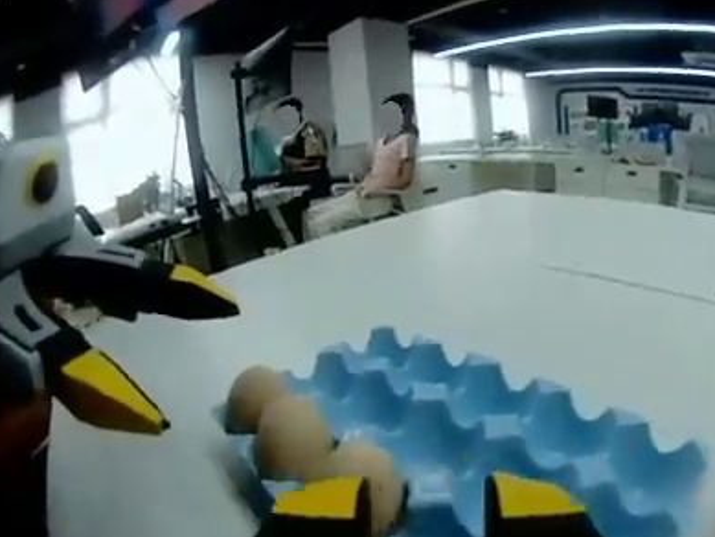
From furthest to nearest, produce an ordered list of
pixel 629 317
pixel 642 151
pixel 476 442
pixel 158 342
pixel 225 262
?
1. pixel 642 151
2. pixel 225 262
3. pixel 158 342
4. pixel 629 317
5. pixel 476 442

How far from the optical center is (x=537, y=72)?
5435 mm

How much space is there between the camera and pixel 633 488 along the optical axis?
0.379 feet

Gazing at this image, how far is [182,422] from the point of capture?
0.849ft

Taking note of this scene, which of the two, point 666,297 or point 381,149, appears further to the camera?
point 381,149

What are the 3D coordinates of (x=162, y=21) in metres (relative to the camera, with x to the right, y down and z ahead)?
(-0.429, -0.510, 0.606)

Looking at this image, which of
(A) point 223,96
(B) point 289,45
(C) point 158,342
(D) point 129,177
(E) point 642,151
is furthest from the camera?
(A) point 223,96

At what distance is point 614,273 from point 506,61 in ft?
21.54

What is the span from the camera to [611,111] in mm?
4320

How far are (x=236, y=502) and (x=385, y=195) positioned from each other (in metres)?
2.23

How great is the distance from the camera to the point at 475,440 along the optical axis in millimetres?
162

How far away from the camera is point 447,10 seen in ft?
11.98

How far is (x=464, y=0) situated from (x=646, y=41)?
3053 millimetres

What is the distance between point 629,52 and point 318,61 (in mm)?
4736

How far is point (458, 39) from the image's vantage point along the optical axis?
482.7cm

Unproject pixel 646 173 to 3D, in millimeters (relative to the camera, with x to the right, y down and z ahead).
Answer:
(1773, -650, 1883)

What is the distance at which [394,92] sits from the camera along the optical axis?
424.1cm

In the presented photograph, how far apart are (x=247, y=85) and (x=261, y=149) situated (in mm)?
427

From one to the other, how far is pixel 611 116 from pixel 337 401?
19.386 ft

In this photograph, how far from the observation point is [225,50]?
403.4cm

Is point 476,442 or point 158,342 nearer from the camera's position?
point 476,442

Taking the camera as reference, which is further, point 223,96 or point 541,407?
point 223,96

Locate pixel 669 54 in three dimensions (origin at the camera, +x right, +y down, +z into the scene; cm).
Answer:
(450.7, -350.2, 376.7)
